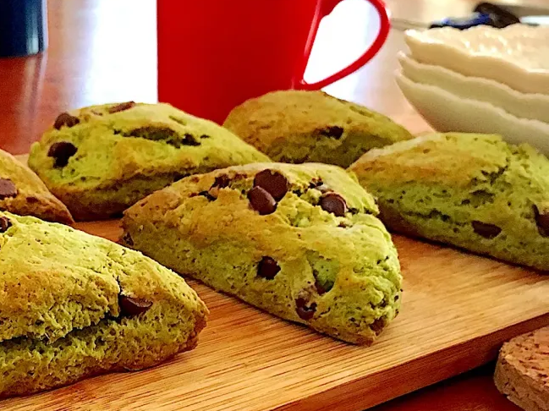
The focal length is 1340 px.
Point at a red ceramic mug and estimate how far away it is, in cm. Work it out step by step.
Position in the image: (242, 27)
Opposite edges: (157, 41), (384, 3)
Size in pixels = sqrt((384 - 157)^2 + (41 - 3)^2) = 230 px
True size ≈ 11.1 cm
Depth = focal length * true size / size in pixels = 1340 * 11.1 / 230 = 64.7 cm
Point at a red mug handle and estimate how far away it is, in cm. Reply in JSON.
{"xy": [371, 47], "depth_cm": 67.4}
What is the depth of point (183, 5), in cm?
64.0
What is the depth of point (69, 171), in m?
0.58
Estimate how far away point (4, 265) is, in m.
0.47
